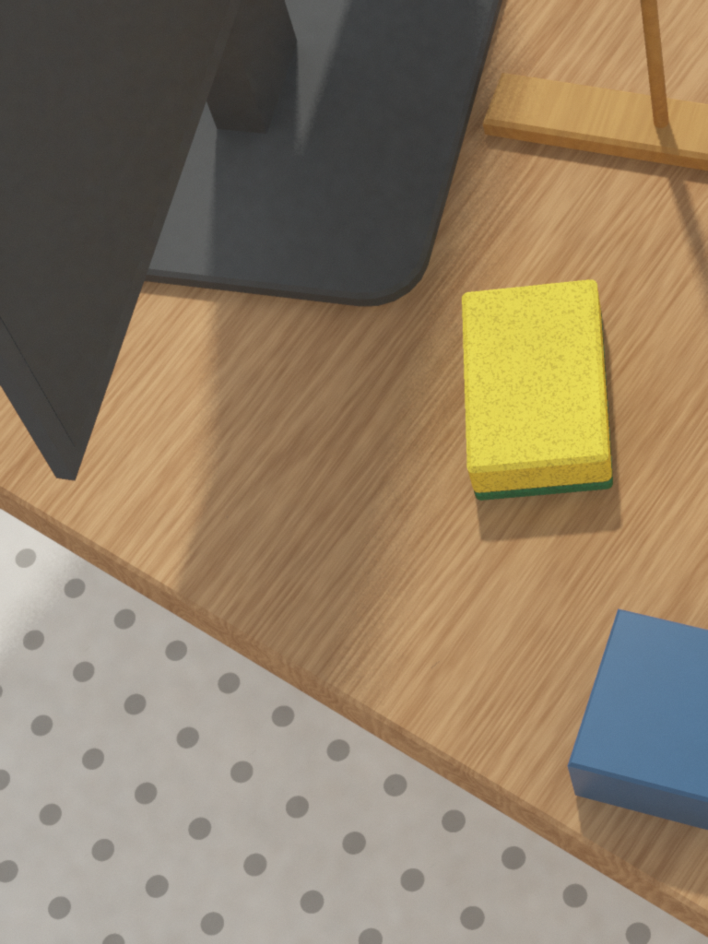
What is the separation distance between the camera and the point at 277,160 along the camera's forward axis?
1055mm

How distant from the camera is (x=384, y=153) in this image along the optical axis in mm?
1046

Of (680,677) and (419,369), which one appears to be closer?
(680,677)

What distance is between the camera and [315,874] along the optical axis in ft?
5.304

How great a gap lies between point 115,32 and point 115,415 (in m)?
0.212

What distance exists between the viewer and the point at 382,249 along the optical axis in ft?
3.345

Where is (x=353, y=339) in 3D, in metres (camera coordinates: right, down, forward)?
(0.000, -0.059, 1.011)

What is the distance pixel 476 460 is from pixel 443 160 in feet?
0.553

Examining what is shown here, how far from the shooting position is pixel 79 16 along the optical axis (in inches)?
32.36

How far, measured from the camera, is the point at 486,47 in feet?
3.508

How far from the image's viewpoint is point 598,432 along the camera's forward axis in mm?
935

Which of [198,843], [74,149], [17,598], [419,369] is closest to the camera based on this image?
[74,149]

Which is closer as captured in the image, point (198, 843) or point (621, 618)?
point (621, 618)

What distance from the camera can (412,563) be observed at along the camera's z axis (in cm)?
95.1

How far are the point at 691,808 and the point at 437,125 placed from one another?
355 millimetres

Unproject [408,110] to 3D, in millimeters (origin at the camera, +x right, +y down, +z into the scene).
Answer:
(25, -167, 1055)
